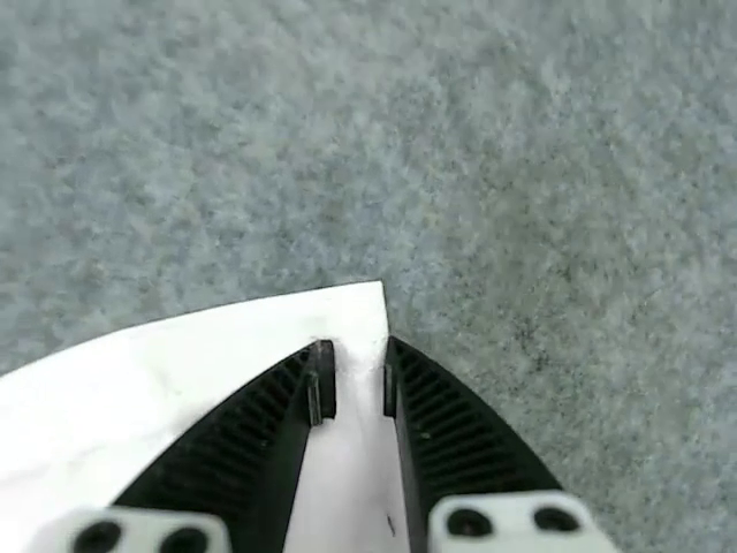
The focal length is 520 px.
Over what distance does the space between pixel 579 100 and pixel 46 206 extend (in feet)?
0.45

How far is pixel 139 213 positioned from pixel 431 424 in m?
0.09

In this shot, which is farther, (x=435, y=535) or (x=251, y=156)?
(x=251, y=156)

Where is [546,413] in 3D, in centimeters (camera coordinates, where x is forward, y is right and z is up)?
(13.5, 4.9, -3.7)

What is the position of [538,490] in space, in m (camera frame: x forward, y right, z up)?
(0.081, 0.028, -0.034)

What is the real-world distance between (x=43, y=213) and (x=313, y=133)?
2.64 inches

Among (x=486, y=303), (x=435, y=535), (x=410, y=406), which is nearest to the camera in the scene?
(x=435, y=535)

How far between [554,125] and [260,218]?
8.1 cm

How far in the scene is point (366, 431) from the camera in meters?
0.13

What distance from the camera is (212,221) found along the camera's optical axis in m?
0.13

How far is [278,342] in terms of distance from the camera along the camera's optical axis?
0.13m

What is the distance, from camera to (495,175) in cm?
13.8

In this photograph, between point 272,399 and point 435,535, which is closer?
point 435,535

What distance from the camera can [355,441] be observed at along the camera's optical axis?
13.2cm

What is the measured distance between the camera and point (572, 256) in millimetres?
138

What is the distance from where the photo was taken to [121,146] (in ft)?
0.41

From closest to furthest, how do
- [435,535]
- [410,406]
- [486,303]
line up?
[435,535]
[410,406]
[486,303]

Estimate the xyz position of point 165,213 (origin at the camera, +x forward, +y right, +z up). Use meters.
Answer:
(0.129, -0.047, 0.014)

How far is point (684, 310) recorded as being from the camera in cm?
14.4

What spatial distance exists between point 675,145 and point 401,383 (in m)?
0.10

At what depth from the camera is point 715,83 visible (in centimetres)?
14.7

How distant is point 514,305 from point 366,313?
3.8 centimetres

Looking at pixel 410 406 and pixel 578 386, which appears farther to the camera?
pixel 578 386
